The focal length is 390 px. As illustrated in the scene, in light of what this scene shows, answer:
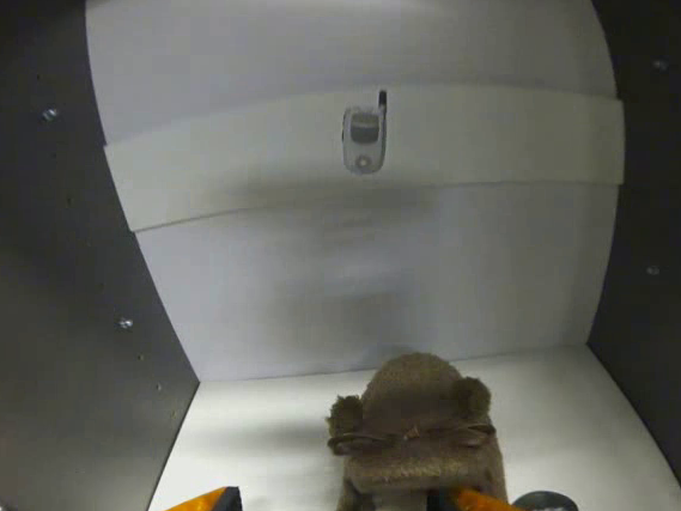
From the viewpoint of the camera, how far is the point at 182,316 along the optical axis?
10.37 inches

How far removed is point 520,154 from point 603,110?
0.075 m

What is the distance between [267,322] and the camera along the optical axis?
0.264 meters

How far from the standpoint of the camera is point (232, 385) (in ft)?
0.919

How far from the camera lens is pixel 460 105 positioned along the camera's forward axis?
20.2 cm

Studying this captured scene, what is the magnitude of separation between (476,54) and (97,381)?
295 mm

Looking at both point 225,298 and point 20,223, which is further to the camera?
point 225,298

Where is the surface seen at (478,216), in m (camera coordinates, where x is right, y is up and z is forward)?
(0.083, 0.030, 0.229)

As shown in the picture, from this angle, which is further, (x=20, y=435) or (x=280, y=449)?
(x=280, y=449)

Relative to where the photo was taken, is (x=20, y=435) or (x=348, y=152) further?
(x=348, y=152)

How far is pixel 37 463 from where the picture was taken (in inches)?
4.25

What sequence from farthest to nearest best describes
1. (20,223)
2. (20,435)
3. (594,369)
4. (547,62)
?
1. (594,369)
2. (547,62)
3. (20,223)
4. (20,435)

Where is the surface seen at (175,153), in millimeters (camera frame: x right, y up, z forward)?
(-96, 74, 214)

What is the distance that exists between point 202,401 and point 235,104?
0.236 metres

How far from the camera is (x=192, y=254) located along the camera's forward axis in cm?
24.2

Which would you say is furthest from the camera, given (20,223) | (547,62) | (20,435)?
(547,62)

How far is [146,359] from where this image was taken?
0.226 m

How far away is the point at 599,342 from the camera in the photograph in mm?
255

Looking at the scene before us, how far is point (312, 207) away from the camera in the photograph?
9.01 inches

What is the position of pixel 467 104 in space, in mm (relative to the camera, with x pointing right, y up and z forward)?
(70, 101, 201)

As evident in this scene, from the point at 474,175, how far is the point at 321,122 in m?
0.093

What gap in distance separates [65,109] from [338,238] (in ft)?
0.642

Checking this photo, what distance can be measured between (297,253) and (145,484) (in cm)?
19.0
